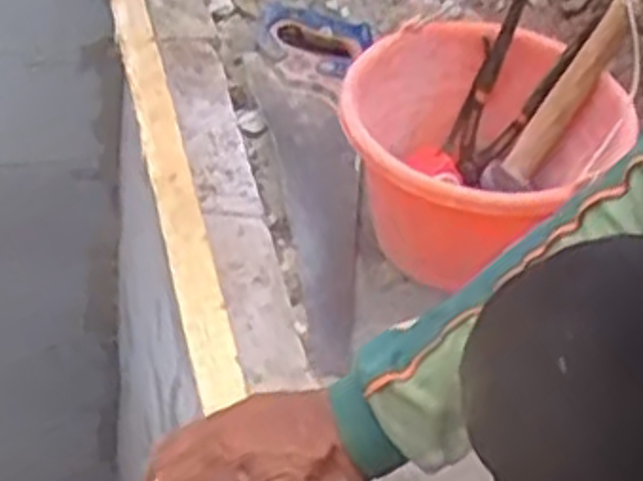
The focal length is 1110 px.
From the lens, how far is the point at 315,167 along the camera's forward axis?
111.5 cm

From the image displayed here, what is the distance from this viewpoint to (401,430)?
24.34 inches

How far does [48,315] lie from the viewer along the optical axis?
5.895 ft

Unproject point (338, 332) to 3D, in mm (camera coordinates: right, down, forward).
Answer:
(15, 80, 974)

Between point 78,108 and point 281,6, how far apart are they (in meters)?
0.425

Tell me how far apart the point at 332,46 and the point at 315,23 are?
0.120 ft

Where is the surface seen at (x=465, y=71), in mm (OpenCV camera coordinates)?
(137, -162, 1060)

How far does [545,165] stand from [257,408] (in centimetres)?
45.4

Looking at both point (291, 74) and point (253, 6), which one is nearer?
point (291, 74)

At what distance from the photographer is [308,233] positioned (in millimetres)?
1053

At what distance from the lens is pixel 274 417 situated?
2.117 feet

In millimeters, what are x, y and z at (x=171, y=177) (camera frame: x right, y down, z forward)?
(-136, -58, 1005)

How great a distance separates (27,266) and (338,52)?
0.751 meters

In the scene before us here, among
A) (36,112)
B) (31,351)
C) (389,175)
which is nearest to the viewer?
(389,175)

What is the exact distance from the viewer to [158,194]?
984 millimetres

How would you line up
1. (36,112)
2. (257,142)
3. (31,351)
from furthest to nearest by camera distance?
1. (31,351)
2. (36,112)
3. (257,142)

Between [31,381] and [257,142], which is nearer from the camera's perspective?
[257,142]

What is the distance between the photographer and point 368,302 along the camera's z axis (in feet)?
3.269

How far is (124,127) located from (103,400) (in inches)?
23.18

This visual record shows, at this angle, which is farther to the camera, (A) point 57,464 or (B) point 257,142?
(A) point 57,464

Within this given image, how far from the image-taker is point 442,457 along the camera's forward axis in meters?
0.628

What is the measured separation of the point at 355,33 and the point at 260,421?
2.222ft

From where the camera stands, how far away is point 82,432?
2.038 m
